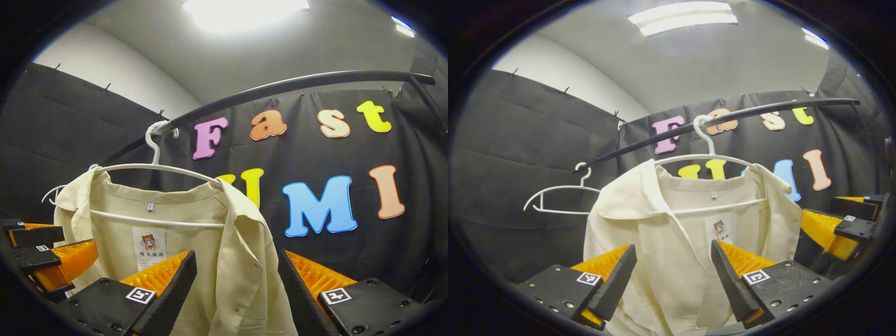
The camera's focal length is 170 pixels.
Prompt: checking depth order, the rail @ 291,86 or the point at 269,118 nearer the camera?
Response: The rail @ 291,86.

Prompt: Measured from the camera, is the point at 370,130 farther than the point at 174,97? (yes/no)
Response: No.

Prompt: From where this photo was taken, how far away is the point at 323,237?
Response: ~59.8 centimeters.

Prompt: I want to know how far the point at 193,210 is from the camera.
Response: ~26.5 centimeters.

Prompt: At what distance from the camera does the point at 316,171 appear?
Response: ~73.3 centimeters.

